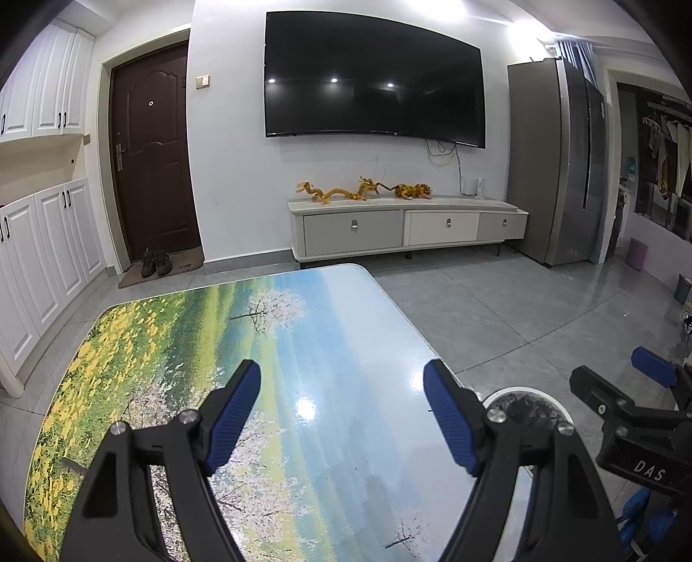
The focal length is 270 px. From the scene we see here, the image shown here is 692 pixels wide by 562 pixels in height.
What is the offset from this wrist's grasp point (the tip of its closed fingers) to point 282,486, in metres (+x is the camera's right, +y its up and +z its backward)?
(-0.050, -0.129, -0.045)

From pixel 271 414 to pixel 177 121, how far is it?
239.6 centimetres

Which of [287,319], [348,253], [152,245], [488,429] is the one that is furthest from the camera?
[152,245]

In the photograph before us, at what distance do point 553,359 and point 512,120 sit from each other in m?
1.984

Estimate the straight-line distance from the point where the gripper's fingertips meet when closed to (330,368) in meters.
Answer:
0.181

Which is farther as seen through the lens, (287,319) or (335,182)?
(335,182)

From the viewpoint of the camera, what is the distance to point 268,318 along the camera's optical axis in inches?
15.41

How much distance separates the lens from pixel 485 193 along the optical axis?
1882mm

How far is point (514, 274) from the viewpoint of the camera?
156.8 centimetres

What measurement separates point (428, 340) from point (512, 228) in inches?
55.74

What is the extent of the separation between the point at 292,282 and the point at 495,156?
7.118 ft

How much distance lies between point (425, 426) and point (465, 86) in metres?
2.108

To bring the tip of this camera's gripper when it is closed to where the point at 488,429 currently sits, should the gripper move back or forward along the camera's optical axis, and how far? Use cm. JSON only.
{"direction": "back", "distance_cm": 6.6}

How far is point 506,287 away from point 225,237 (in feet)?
5.925

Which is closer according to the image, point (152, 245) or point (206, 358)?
point (206, 358)

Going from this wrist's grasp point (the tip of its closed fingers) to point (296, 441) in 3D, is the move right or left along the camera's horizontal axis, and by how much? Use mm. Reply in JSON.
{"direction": "left", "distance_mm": 43}

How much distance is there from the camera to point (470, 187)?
1825 mm

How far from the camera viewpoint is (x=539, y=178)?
1.532m

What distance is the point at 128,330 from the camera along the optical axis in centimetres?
35.4

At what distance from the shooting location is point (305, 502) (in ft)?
0.537

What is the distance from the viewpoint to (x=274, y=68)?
106.6cm

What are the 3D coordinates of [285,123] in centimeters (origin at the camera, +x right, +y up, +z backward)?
(-32.2, 94.5, -125.9)

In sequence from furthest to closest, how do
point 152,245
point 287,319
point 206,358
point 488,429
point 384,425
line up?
point 152,245
point 287,319
point 206,358
point 384,425
point 488,429

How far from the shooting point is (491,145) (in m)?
1.686

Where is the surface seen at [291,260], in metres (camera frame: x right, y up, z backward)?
(-0.337, 0.203, -1.740)

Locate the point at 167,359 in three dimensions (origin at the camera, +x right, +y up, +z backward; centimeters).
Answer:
(-24.5, -9.5, -30.5)

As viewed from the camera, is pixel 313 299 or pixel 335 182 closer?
pixel 313 299
